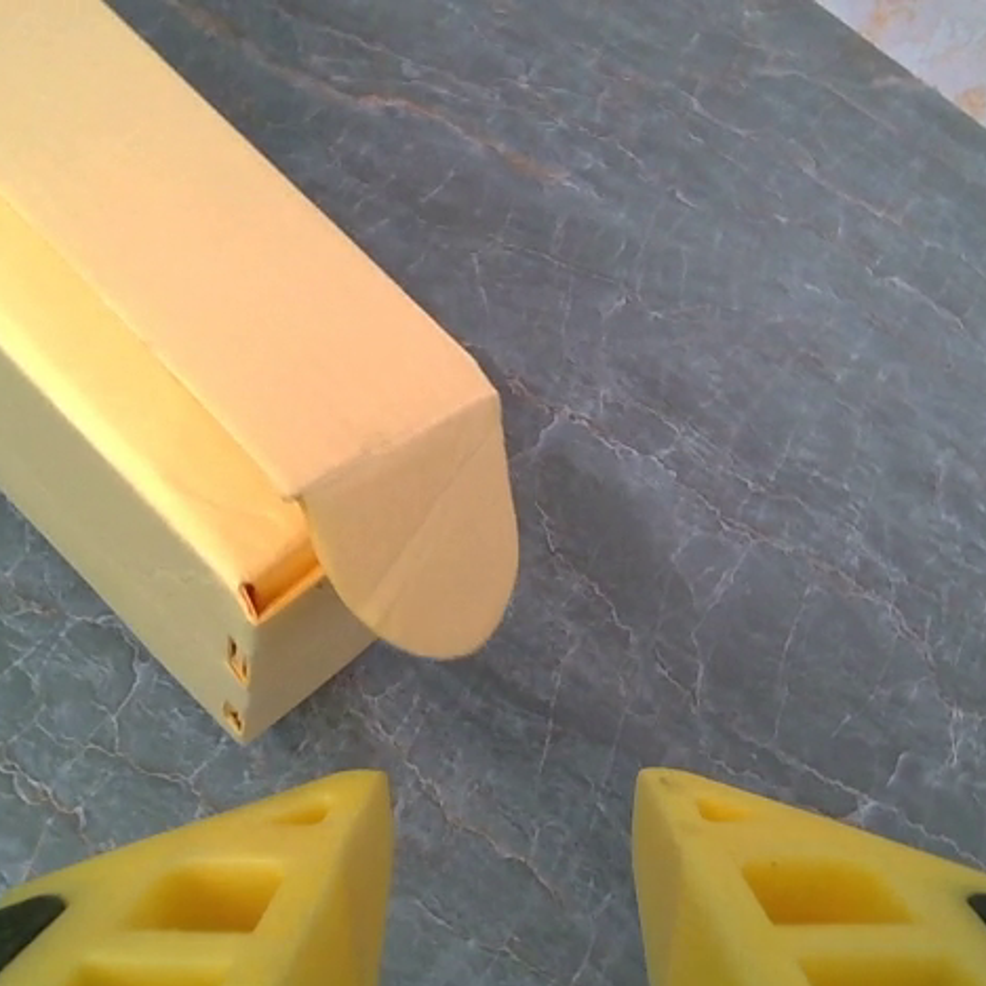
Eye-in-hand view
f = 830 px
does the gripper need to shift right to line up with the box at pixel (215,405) nope
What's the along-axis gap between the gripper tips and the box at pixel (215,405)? 0.016 m
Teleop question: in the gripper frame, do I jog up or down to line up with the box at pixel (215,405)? up
